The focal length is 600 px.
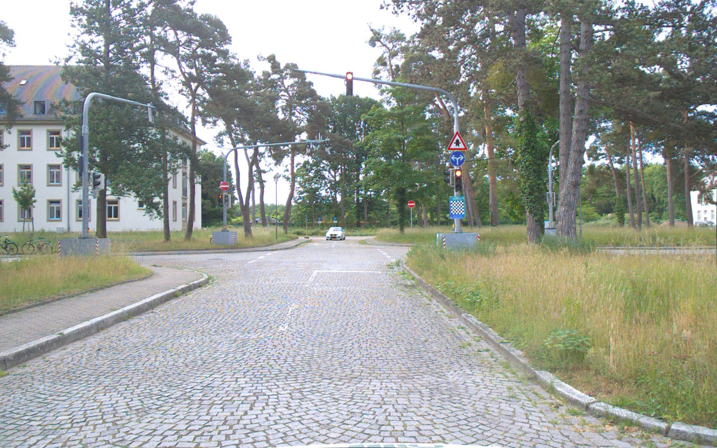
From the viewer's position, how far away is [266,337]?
8243mm

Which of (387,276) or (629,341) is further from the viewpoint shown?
(387,276)

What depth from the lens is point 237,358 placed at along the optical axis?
6911 millimetres

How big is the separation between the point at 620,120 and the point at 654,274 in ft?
63.8

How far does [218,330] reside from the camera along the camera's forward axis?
9.02 metres

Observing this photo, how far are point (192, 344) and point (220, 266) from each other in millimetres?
16675

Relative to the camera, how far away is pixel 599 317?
23.6 feet

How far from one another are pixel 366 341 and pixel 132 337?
356cm

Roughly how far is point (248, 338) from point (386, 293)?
19.6 feet

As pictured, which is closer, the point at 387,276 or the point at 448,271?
the point at 448,271

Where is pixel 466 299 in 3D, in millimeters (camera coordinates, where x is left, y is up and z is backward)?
(-1884, -1393, -11112)

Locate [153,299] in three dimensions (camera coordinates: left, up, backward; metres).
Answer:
(4.36, -1.56, -12.46)

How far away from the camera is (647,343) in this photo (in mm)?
6110

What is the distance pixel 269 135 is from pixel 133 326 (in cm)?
3593

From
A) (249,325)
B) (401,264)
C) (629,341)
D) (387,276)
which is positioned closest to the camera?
(629,341)

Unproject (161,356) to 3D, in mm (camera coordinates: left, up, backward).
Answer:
(2470, -1585, -7352)

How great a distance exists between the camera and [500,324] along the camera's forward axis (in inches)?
348

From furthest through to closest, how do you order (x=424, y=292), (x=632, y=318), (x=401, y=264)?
(x=401, y=264) > (x=424, y=292) > (x=632, y=318)

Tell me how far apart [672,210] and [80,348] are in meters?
76.0

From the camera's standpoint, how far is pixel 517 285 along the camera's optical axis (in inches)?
384

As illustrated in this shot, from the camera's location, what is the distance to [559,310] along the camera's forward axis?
764 cm

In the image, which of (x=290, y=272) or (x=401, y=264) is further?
(x=401, y=264)

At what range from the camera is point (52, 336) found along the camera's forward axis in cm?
835
